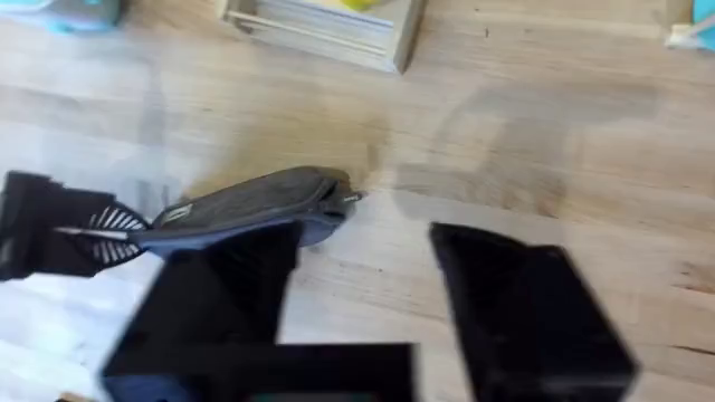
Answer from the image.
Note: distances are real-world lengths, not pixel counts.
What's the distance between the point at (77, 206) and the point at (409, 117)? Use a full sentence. As the crow flies, the point at (77, 206) to the point at (409, 117) is 337 millimeters.
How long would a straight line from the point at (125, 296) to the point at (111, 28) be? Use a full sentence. A string stretched from the point at (125, 296) to the point at (111, 28) would measure 341 millimeters.
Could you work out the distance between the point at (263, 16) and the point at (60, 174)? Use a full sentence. Going straight from the point at (263, 16) to the point at (60, 174) covers 358 millimeters.
